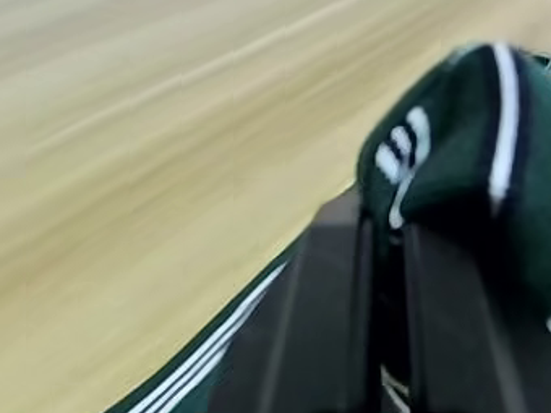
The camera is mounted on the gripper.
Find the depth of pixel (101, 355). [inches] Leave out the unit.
7.7
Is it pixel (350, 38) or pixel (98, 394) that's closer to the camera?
pixel (98, 394)
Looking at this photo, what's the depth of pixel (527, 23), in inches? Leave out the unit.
12.9
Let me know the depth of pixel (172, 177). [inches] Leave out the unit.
10.7
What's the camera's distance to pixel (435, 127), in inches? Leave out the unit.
2.9
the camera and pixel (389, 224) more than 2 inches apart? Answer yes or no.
Yes.
